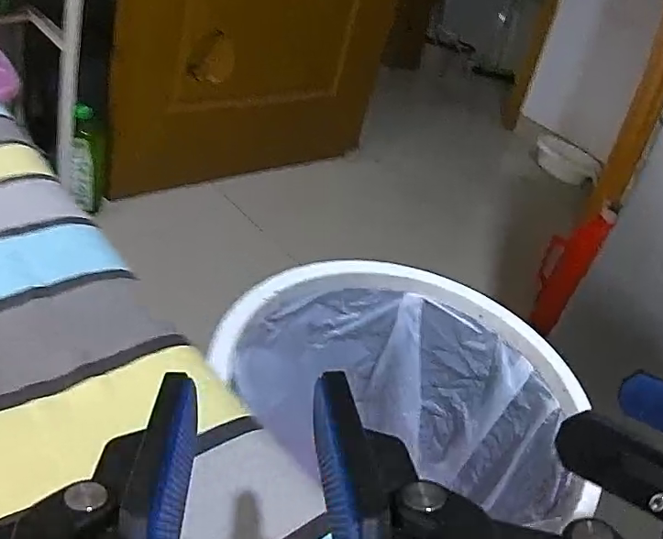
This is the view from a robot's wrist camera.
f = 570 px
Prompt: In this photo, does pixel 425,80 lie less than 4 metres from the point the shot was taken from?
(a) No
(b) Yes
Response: b

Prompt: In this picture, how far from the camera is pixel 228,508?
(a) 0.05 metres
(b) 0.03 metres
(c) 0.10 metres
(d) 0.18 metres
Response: d

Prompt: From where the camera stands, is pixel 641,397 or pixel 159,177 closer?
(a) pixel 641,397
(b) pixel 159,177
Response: a

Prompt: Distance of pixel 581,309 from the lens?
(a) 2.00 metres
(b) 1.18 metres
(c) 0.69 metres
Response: c

